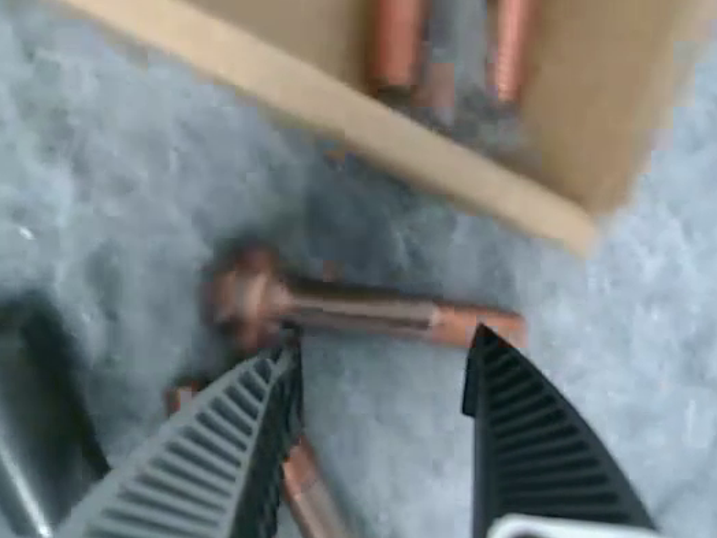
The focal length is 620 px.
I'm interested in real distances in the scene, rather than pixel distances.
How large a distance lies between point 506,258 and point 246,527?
0.07m

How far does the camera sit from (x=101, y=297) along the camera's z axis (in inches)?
4.24

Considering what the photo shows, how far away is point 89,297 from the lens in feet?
0.35

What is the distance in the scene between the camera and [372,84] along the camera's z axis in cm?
11.1

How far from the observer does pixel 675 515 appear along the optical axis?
150 millimetres

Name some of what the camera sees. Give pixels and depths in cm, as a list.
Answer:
- copper bolt (367, 314): 11.6 cm

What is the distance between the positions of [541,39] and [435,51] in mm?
21

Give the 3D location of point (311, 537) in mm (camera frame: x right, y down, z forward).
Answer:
(-10, 54, 124)

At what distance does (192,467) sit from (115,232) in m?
0.04

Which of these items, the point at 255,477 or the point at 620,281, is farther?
the point at 620,281

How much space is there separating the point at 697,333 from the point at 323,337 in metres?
0.09

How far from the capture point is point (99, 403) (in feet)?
0.36

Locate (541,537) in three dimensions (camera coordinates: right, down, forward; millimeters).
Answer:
(22, 32, 74)

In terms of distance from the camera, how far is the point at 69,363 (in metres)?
0.11

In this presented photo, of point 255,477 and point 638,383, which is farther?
point 638,383

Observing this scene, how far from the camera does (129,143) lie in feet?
0.34

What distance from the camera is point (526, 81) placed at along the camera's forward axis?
0.390ft
